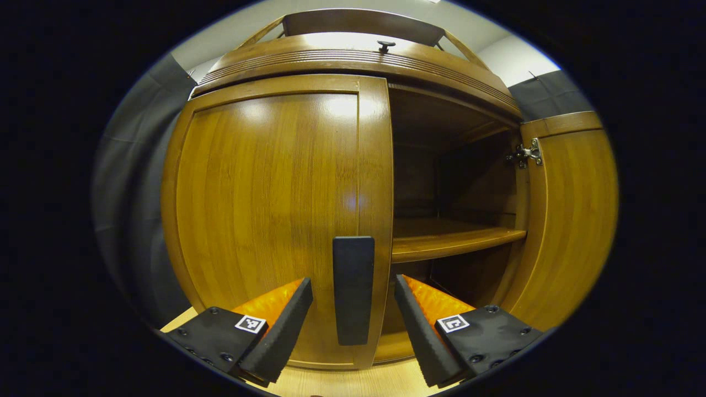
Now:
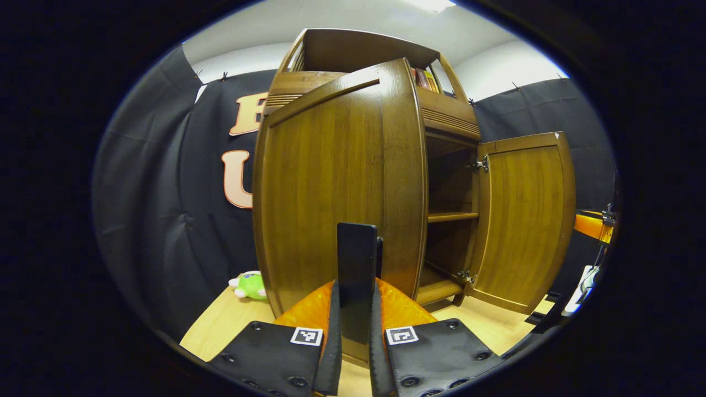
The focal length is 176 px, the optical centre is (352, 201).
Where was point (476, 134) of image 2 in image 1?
[516, 110]
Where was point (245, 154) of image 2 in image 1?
hidden
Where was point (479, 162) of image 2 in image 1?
[526, 150]
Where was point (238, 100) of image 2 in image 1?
hidden
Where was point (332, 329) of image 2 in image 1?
on the gripper
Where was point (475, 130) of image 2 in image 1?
[514, 105]
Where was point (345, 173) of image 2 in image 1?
moved
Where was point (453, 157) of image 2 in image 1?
[485, 145]
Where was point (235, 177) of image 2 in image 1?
hidden
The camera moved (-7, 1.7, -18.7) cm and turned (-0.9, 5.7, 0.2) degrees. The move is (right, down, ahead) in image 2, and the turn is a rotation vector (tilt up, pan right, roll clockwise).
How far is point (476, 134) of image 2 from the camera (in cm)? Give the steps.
Same point in image 1: (516, 110)
Lens distortion: too large to triangulate
Depth ≈ 38.0 cm
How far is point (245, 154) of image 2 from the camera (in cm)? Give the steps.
Same point in image 1: hidden, so can't triangulate
Depth ≈ 69.4 cm
